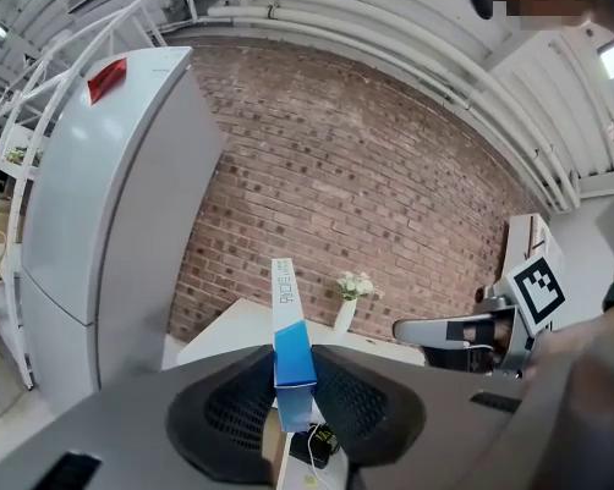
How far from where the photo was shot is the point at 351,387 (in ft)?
0.234

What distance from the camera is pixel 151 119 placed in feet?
1.177

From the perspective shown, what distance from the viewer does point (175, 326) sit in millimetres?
872

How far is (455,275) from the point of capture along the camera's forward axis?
1089 mm

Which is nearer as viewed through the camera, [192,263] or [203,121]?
[203,121]

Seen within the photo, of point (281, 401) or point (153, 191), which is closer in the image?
point (281, 401)

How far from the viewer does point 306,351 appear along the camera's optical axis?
108 mm

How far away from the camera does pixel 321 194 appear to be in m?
0.991

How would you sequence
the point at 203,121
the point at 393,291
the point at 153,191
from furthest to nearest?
the point at 393,291
the point at 203,121
the point at 153,191

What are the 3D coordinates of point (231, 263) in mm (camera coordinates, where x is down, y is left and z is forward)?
(94, 394, 924)

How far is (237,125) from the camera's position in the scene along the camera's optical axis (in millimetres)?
953

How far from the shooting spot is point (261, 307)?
0.897 m

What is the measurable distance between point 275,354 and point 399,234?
1.100m

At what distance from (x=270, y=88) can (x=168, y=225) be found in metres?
1.041

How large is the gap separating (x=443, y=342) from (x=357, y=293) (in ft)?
2.303

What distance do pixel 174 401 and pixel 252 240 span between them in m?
0.932

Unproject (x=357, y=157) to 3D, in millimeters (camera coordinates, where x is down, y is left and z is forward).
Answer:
(-516, -299, 1026)
